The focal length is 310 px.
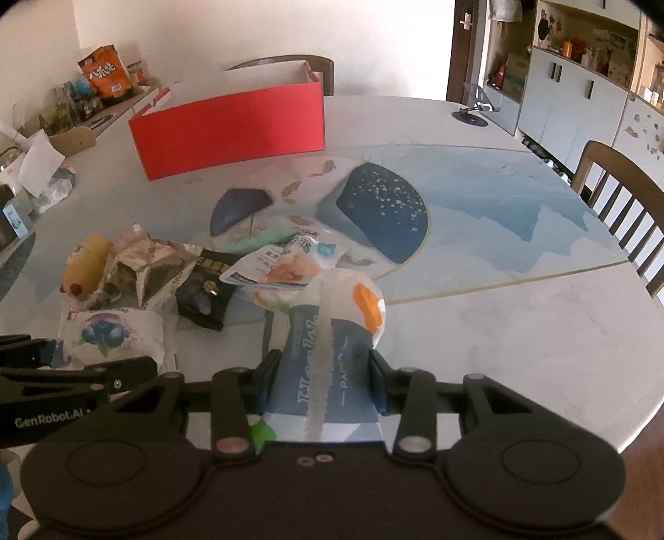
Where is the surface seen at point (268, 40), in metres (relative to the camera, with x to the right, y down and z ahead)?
(-0.228, -0.976, 0.937)

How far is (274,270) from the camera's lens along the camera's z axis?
23.7 cm

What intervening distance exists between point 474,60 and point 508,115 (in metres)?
0.722

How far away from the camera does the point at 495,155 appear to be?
0.434 metres

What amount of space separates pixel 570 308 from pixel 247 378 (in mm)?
300

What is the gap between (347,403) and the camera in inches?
4.08

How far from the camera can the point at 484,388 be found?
3.11 inches

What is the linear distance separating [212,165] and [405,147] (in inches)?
11.57

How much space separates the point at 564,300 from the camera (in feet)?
0.793

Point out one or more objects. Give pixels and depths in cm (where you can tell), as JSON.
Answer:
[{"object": "white pouch", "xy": [286, 266], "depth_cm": 24.0}, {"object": "wooden chair", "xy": [623, 207]}, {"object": "round table", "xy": [498, 324], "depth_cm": 22.9}]

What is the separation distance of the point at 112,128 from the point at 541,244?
1051 mm

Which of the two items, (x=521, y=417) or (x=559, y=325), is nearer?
(x=521, y=417)

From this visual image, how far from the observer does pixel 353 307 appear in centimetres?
13.2

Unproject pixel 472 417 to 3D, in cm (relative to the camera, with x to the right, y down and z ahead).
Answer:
(3.8, 3.5, 6.9)

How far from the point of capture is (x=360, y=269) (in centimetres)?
27.3

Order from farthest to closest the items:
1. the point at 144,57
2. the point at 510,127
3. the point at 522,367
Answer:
the point at 510,127 > the point at 144,57 > the point at 522,367

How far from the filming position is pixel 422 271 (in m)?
0.270

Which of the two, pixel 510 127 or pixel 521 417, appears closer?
pixel 521 417
